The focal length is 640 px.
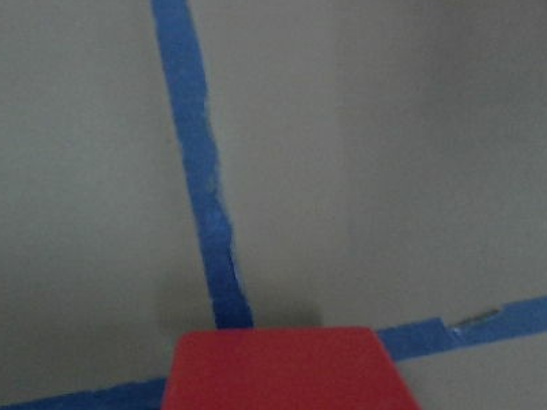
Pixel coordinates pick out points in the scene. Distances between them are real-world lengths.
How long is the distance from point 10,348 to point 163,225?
5.5 cm

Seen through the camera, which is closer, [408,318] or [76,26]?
[76,26]

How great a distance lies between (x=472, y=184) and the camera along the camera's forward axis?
0.169 meters

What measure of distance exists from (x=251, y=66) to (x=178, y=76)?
0.059ft

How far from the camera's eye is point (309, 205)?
0.167 m

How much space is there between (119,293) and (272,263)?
4.2 cm

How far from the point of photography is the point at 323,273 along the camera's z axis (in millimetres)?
171

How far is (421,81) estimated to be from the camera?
0.162 metres

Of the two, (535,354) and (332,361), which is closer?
(332,361)

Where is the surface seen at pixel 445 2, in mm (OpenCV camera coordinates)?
(42, -49, 158)

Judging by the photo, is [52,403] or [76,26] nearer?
[76,26]

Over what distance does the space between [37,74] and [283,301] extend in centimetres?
8.6

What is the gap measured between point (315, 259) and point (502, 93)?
0.063 metres

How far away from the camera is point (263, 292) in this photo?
0.562 feet

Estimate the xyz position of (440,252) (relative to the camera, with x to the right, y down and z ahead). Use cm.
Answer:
(4.4, 1.3, 17.2)

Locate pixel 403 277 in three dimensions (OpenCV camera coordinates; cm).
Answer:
(3.5, 1.9, 17.3)

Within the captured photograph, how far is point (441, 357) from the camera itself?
179 millimetres

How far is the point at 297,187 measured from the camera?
0.542 ft

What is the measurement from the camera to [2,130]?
157 millimetres

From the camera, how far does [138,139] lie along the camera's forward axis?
0.525 ft
